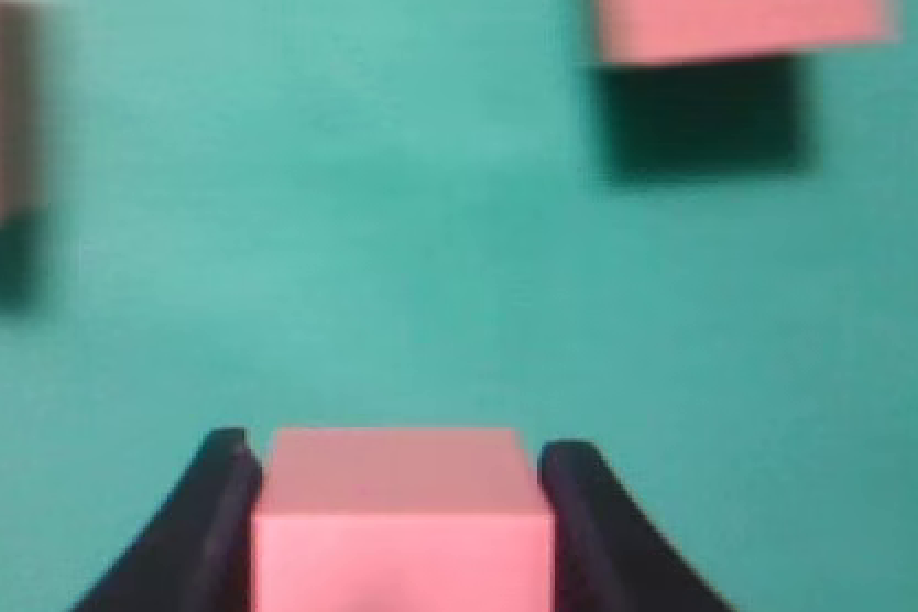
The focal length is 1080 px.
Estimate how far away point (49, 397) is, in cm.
17.1
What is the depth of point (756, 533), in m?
0.167
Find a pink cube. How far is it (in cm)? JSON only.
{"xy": [401, 591], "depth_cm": 10.7}
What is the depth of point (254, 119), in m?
0.163
